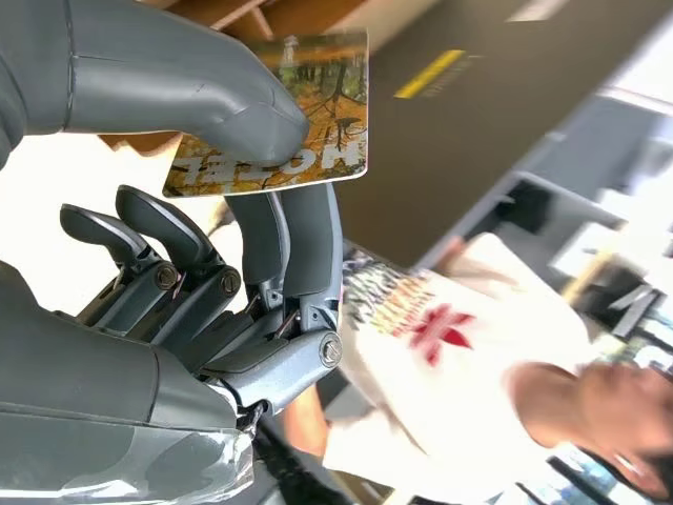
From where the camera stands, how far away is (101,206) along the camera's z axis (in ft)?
1.19

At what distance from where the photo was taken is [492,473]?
2.629 ft

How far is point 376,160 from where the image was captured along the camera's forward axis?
343mm

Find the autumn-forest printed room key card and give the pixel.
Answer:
(337,105)

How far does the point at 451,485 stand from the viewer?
0.80 metres

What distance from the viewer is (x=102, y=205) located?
1.197 feet
